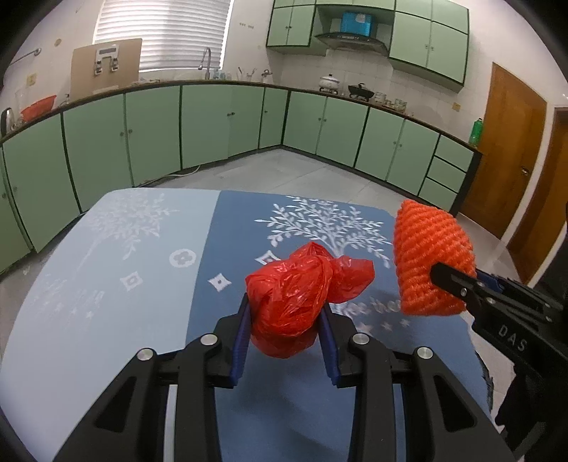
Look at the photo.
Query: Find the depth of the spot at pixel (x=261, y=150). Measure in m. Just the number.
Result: 2.276
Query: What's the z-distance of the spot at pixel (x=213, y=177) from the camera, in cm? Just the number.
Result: 157.4
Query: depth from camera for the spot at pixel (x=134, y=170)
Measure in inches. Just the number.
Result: 45.9
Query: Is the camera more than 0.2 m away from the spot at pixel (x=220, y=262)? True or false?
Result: True
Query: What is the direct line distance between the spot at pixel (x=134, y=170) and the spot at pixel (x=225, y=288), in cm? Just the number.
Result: 145.2
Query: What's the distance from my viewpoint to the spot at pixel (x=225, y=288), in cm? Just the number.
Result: 21.4
